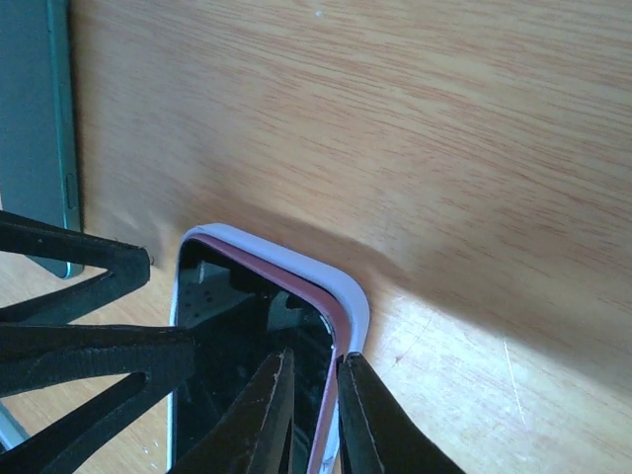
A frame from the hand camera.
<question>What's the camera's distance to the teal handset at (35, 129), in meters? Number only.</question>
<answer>0.19</answer>
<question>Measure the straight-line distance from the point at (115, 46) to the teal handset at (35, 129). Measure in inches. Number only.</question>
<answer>3</answer>
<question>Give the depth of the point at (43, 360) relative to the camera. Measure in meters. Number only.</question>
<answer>0.09</answer>
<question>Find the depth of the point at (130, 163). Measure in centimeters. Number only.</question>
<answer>17</answer>
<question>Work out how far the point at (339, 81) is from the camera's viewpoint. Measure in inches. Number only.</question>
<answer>4</answer>
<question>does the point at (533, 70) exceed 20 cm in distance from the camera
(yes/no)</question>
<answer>no</answer>
